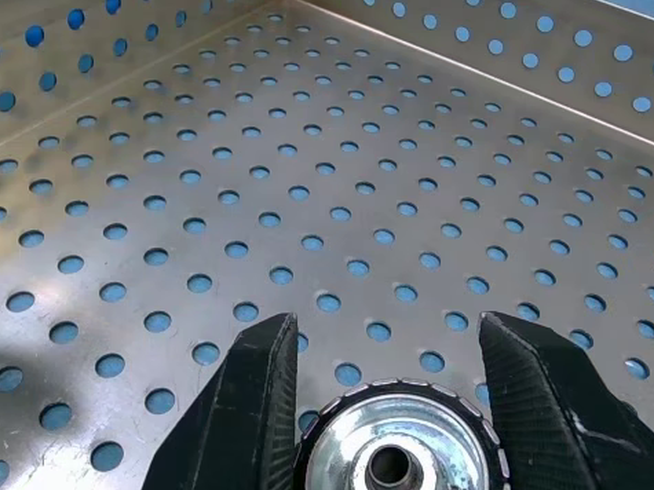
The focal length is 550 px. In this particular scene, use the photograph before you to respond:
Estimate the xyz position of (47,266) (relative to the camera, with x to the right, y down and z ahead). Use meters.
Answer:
(-0.075, 0.006, 0.143)

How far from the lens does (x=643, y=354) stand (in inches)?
5.70

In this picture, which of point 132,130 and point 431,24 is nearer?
point 132,130

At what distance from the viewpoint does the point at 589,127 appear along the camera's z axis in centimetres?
22.1

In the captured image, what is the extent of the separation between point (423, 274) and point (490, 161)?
6.5 cm

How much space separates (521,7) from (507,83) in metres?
0.030

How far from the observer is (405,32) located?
247 millimetres

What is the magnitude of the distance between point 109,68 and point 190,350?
121mm

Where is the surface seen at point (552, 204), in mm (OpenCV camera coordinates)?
(77, -14, 184)

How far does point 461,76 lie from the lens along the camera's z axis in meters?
0.236

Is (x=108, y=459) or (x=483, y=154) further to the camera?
(x=483, y=154)

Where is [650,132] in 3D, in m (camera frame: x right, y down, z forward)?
(0.130, -0.045, 0.216)

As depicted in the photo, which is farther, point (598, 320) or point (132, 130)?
point (132, 130)

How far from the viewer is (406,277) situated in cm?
15.4

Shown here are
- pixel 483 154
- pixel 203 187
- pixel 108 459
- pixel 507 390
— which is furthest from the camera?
pixel 483 154

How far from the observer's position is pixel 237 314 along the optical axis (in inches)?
5.54

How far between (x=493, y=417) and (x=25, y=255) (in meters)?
0.126

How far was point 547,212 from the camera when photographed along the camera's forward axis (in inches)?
7.11

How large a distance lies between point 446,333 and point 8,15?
15.4 centimetres

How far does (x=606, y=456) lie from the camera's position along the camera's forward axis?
6.0 centimetres

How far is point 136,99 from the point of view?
19.8 centimetres

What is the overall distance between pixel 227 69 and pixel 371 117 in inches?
2.44

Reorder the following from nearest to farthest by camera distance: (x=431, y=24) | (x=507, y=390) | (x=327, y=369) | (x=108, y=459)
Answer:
(x=507, y=390)
(x=108, y=459)
(x=327, y=369)
(x=431, y=24)
